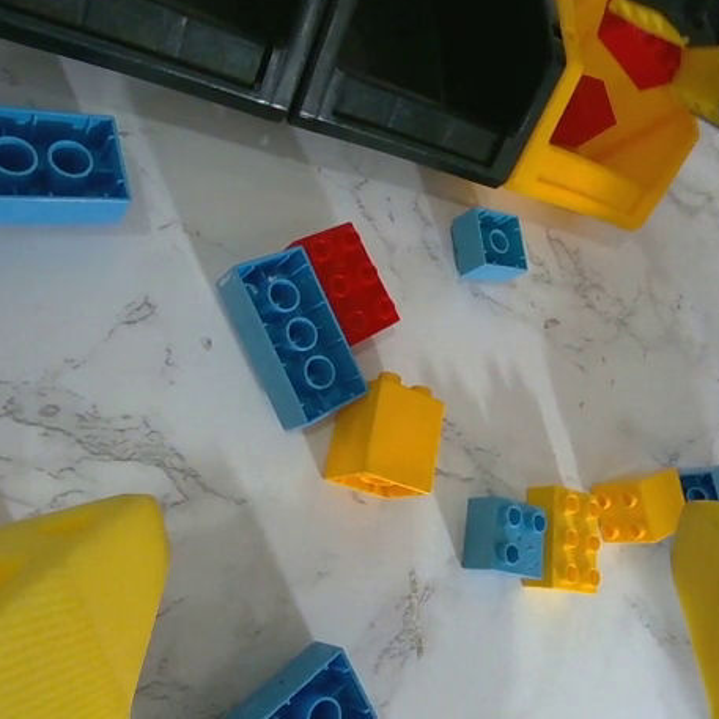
[request] To give the yellow brick at <641, 507> more sideways clearance from the blue oblong lego at <291, 337>, which way should the yellow brick at <641, 507> be slid in the image, right or left?
[reply] right
[request] When packing items in order from the camera's right side to its left side, would the gripper be packed after the blue oblong lego at <291, 337>?
[reply] no
[request] For a grab at the centre of this view, which way should the robot correct to get the yellow brick at <641, 507>, left or right?
[reply] right
[request] Which is nearer to bumping into the bottom border of the picture: the red lego at <346, 274> or the yellow brick at <641, 507>?
[reply] the yellow brick
